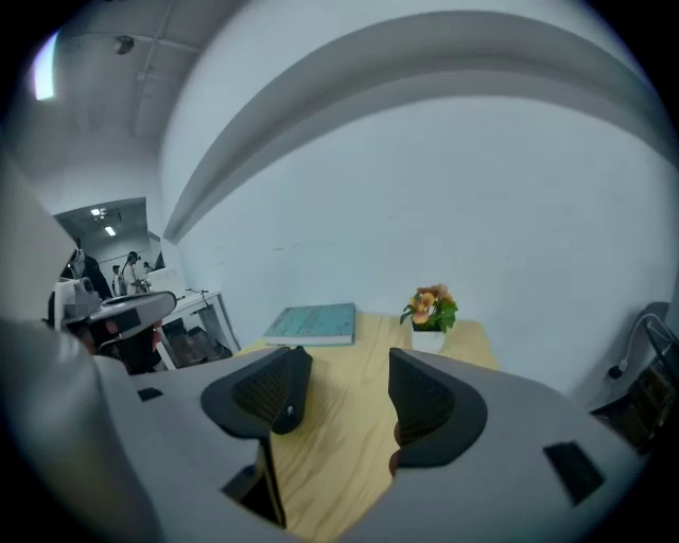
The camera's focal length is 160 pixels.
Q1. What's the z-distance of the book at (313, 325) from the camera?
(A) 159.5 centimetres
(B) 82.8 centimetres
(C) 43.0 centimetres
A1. C

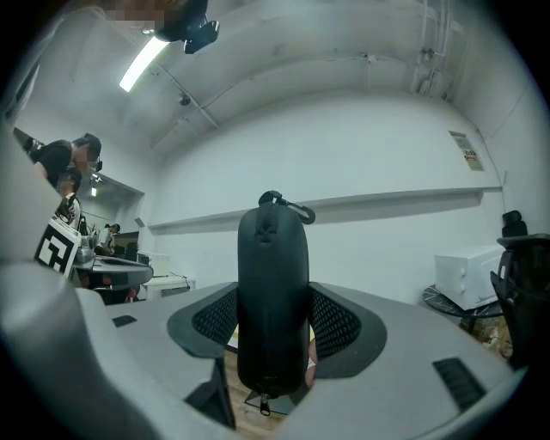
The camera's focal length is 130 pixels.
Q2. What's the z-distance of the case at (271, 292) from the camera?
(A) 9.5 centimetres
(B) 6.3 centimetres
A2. A

